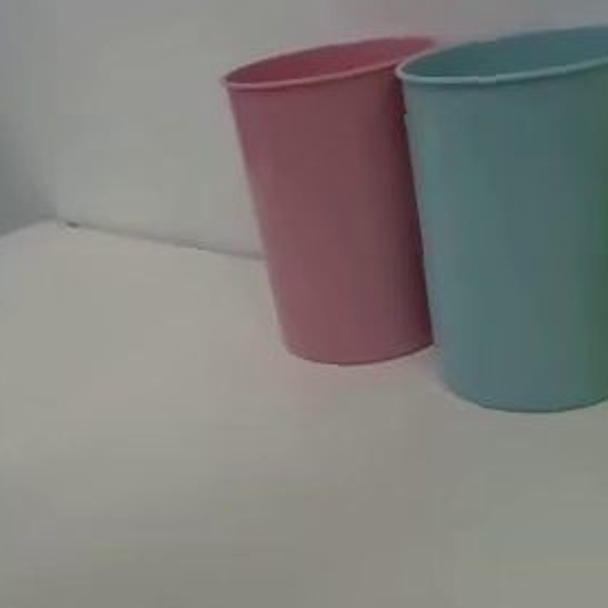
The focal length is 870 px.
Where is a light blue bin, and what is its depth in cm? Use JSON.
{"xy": [534, 192], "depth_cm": 50.4}
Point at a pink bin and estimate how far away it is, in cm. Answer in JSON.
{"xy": [325, 159], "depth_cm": 60.3}
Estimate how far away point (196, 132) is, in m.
0.92
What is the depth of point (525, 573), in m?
0.45
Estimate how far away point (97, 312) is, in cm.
88.3
